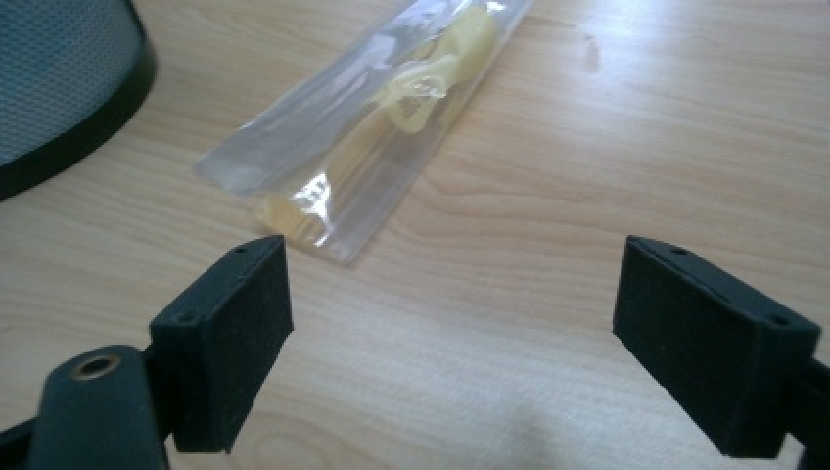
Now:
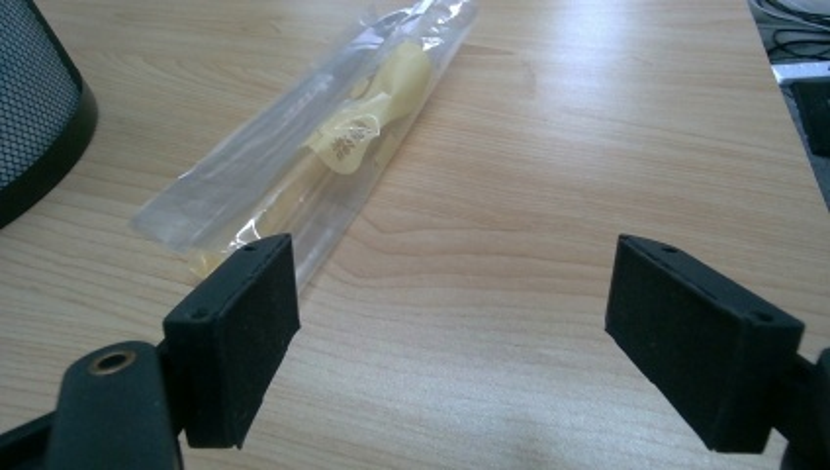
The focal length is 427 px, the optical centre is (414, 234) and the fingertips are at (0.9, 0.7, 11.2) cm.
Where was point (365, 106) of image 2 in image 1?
[431, 67]
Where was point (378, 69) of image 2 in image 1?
[443, 32]
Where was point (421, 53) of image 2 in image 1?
[488, 18]
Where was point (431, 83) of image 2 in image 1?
[495, 49]
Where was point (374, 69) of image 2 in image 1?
[438, 32]
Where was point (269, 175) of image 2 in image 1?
[332, 130]
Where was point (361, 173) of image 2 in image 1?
[423, 135]
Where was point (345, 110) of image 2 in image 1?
[410, 70]
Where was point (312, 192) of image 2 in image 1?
[373, 151]
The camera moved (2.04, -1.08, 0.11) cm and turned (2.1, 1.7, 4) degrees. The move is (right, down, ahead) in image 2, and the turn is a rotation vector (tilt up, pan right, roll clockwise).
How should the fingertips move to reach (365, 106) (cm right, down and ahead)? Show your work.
Match in image 1: (431, 67)
Lens distortion: small
Without the rotation = (431, 67) rotated by (-2.1, -1.7, -4) degrees = (407, 85)
Shift in x = 407 - 365 = 42 px
Pixels from centre = 407 - 414 = -7 px
Depth = (focal length * move right - pixels from centre * move ahead) / shift = (427 * 2.04 - (-7) * 0.11) / 42 = (871.08 - (-0.77)) / 42 = 871.85 / 42 = 20.8 cm
Right of the camera = (x - centre x) * depth / focal length = (365 - 414) * 20.8 / 427 = -2.4 cm
Down from the camera = (y - centre y) * depth / focal length = (106 - 234) * 20.8 / 427 = -6.2 cm
Offset = (right, down, depth) - fingertips = (-2.4, -6.2, 20.8) - (0.9, 0.7, 11.2) = (-3.3, -6.9, 9.6) cm
If I closed now, would that point be between the fingertips? no
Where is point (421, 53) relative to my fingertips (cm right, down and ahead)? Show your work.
Match in image 1: (488, 18)
Lens distortion: small
Without the rotation = (488, 18) rotated by (-2.1, -1.7, -4) degrees = (459, 34)
Shift in x = 459 - 421 = 38 px
Pixels from centre = 459 - 414 = 45 px
Depth = (focal length * move right - pixels from centre * move ahead) / shift = (427 * 2.04 - 45 * 0.11) / 38 = (871.08 - 4.95) / 38 = 866.13 / 38 = 22.8 cm
Right of the camera = (x - centre x) * depth / focal length = (421 - 414) * 22.8 / 427 = 0.4 cm
Down from the camera = (y - centre y) * depth / focal length = (53 - 234) * 22.8 / 427 = -9.7 cm
Offset = (right, down, depth) - fingertips = (0.4, -9.7, 22.8) - (0.9, 0.7, 11.2) = (-0.5, -10.4, 11.6) cm
If I closed now, would that point be between the fingertips? no
